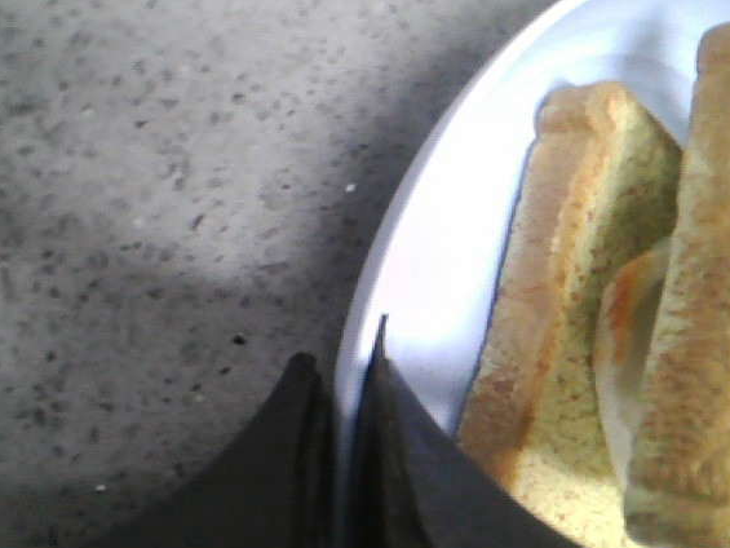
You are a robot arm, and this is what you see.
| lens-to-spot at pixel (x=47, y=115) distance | 4.5 in |
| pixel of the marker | Marker not visible |
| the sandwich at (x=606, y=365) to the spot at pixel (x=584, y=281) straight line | 0.8 in |
